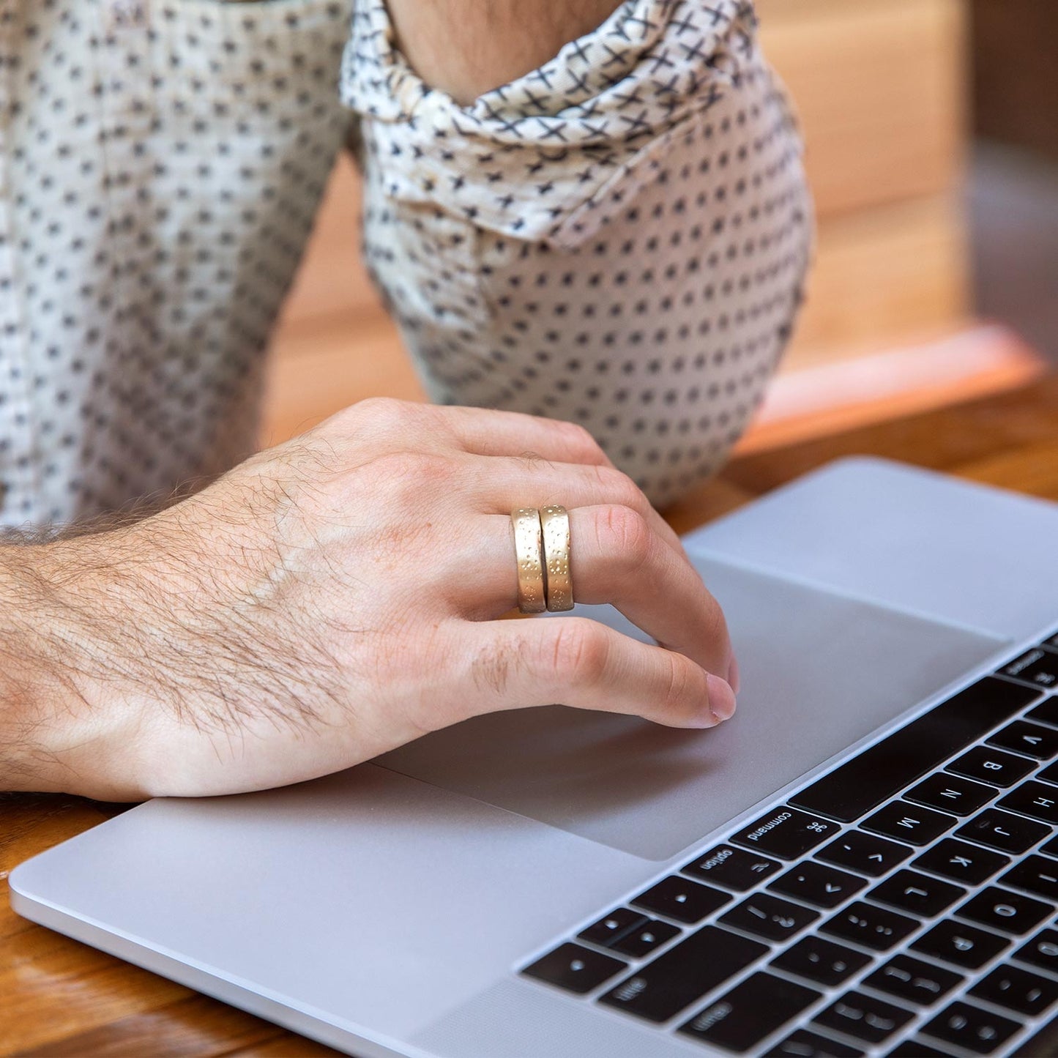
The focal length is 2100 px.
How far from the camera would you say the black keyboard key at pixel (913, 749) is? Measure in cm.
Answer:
roughly 62.5 centimetres
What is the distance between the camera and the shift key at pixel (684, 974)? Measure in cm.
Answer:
roughly 53.3 centimetres
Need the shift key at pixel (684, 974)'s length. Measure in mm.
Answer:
roughly 42 millimetres
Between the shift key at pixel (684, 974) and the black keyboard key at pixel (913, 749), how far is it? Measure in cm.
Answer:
roughly 12.8 centimetres
